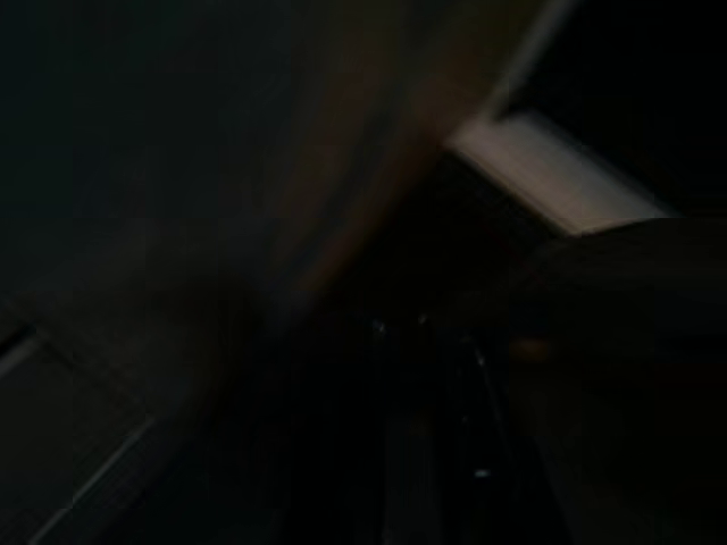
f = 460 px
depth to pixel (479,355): 3.5 in
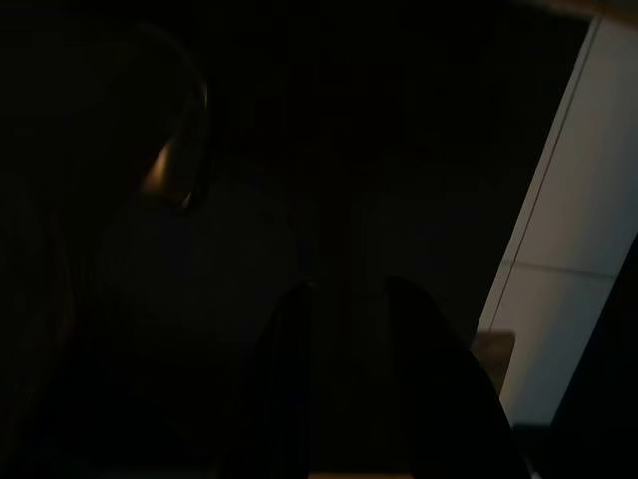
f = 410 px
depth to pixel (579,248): 30.9 in
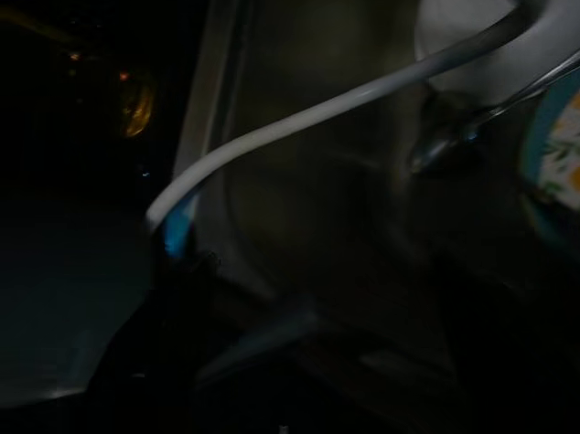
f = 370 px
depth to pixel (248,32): 10.4 in
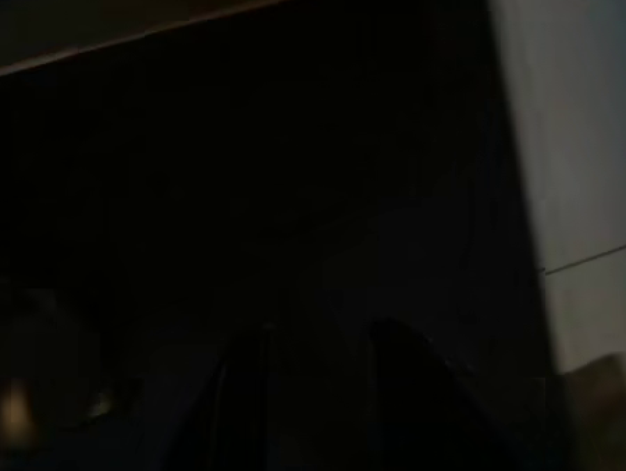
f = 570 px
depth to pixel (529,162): 28.7 in
